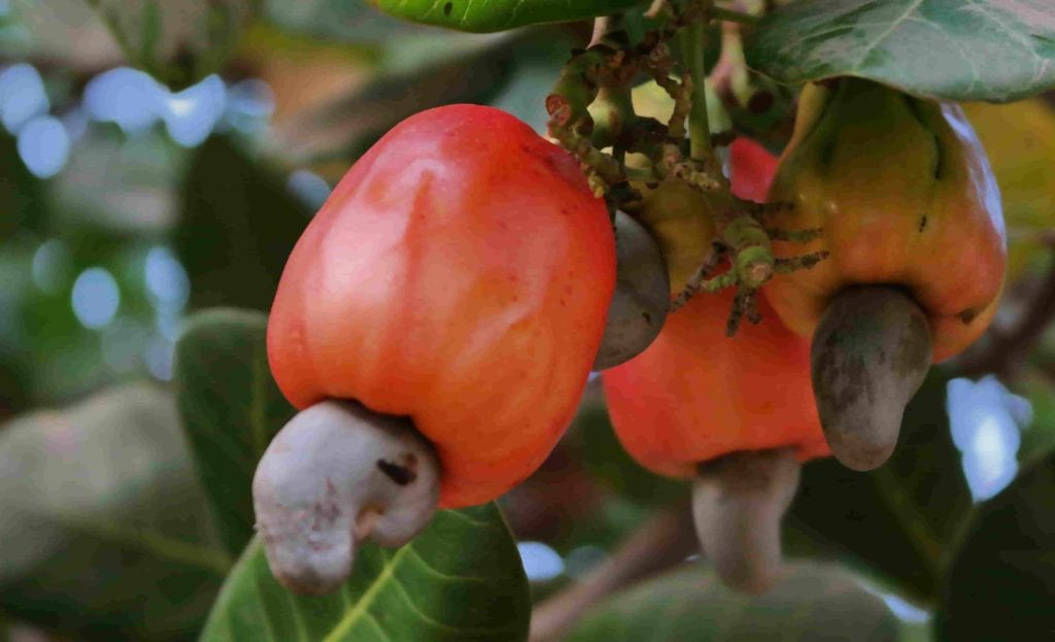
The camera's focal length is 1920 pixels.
camera range to the ripe cashew fruit at 719,400 = 41 cm
measured depth of the green leaf at 229,411 = 48 cm
the grey cashew nut at 340,493 camera depth = 32 cm
camera-to-spot at pixel 945,474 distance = 56 cm
